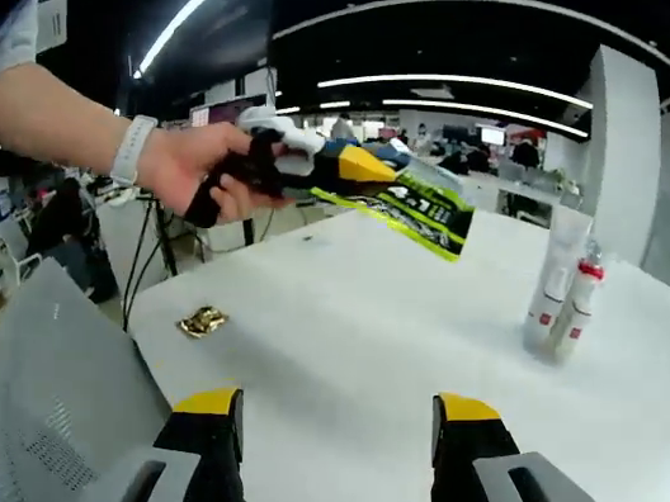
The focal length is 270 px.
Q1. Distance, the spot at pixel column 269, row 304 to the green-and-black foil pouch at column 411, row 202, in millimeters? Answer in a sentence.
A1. The actual distance between the spot at pixel column 269, row 304 and the green-and-black foil pouch at column 411, row 202 is close to 257 mm.

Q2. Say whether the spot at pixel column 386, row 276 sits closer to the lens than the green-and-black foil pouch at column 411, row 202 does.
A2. No.

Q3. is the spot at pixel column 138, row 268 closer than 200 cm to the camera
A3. Yes.

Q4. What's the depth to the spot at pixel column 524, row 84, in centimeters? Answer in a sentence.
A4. The distance between the lens and the spot at pixel column 524, row 84 is 313.3 cm.

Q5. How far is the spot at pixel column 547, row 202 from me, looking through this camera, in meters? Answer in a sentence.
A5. The distance from the camera to the spot at pixel column 547, row 202 is 1.779 m.

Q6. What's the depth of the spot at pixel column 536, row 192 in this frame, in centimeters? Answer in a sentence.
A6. The distance from the camera to the spot at pixel column 536, row 192 is 217.3 cm.

